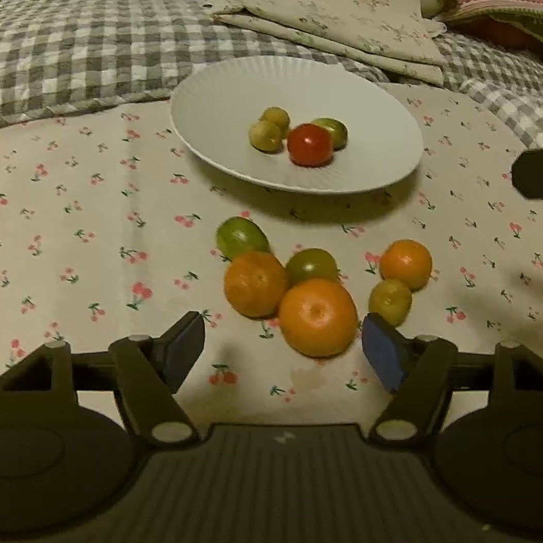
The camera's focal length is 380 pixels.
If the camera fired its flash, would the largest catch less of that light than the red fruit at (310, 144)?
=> No.
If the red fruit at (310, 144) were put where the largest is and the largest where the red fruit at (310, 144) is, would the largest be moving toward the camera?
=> No.
